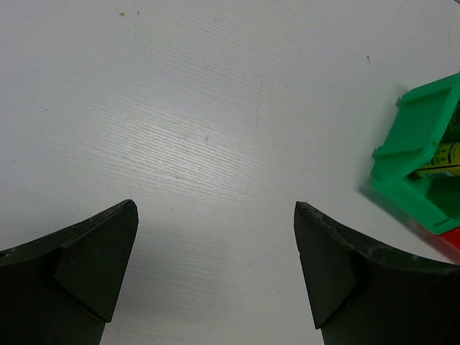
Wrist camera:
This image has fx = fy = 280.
Exercise: find the lateral displacement from the fingertips to the green bin at (427,107).
Answer: 25.4 centimeters to the right.
Measured only along the gripper's pointing direction, how far away from the fingertips is the green bin at (427,107)?
Answer: 20.2 centimeters.
